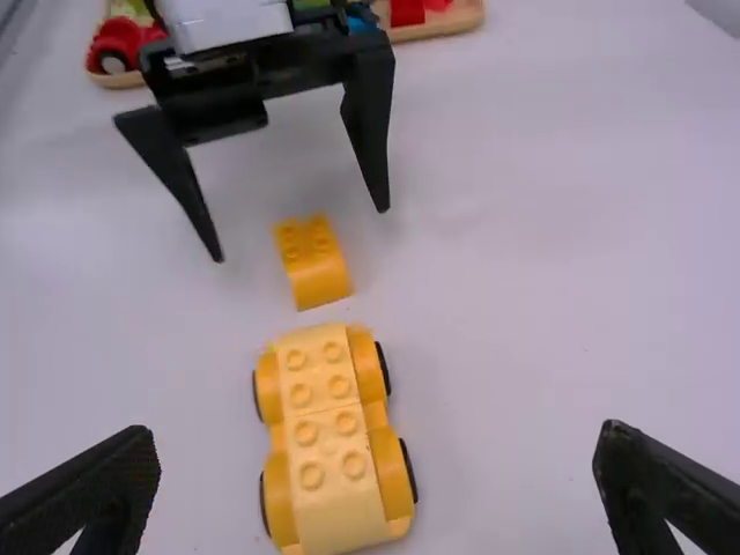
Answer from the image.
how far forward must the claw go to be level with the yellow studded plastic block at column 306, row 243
Close to 17.2 cm.
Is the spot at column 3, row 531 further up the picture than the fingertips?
No.
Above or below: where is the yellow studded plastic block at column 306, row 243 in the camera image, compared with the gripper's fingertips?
The yellow studded plastic block at column 306, row 243 appears above the gripper's fingertips in the camera image.
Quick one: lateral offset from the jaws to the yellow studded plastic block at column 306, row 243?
Approximately 3.8 cm left.
